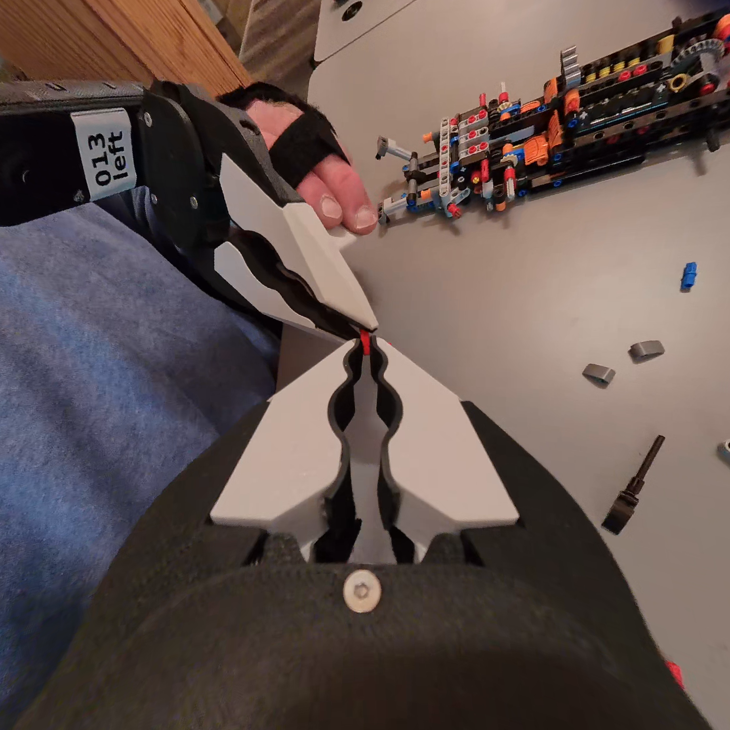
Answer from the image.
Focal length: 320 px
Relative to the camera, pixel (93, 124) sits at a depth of 5.8 inches.
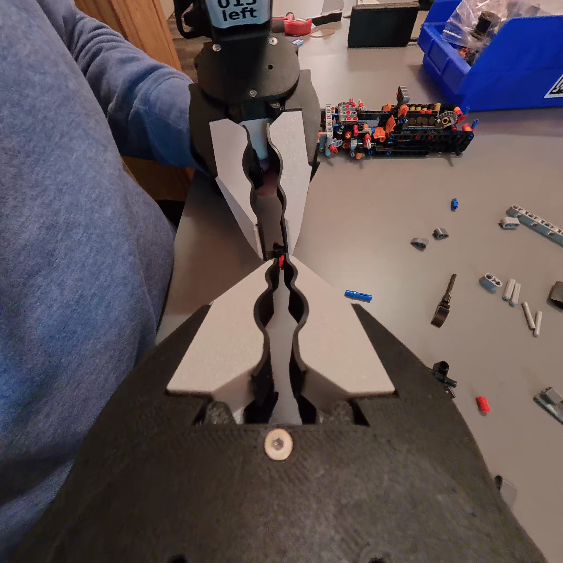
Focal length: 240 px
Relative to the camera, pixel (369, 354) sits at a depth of 2.9 inches.
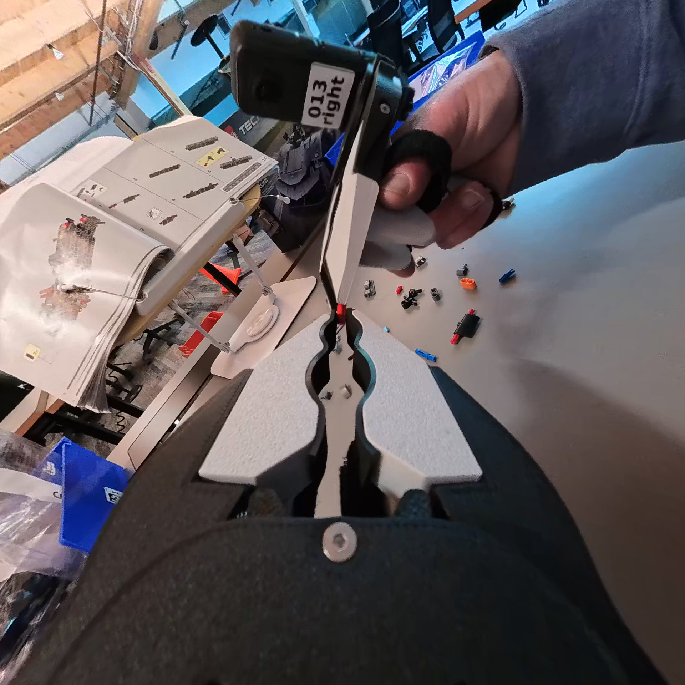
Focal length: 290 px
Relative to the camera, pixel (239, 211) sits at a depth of 17.1 inches.
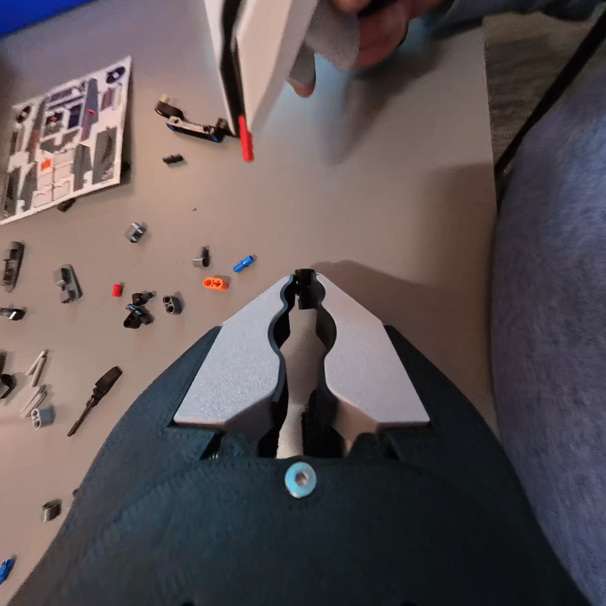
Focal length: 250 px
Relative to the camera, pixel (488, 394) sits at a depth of 5.3 inches.
